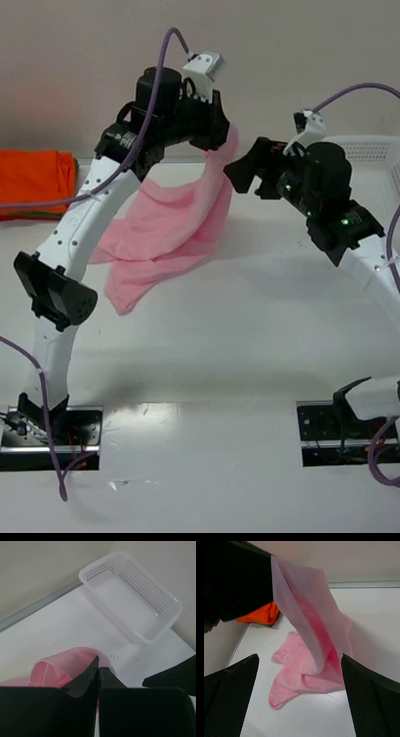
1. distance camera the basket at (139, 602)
Relative to the camera, the basket at (139, 602) sits at a depth of 68.6cm.
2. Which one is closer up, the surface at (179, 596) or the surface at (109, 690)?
In this photo, of the surface at (179, 596) and the surface at (109, 690), the one closer to the camera is the surface at (109, 690).
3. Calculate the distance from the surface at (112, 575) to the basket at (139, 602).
The real-world distance between the surface at (112, 575) and the basket at (139, 602) is approximately 16.8cm.
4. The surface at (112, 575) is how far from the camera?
The camera is separated from the surface at (112, 575) by 70.4cm.
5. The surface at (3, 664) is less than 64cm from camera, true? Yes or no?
yes
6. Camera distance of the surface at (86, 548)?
Looking through the camera, the surface at (86, 548) is about 56.4cm away.
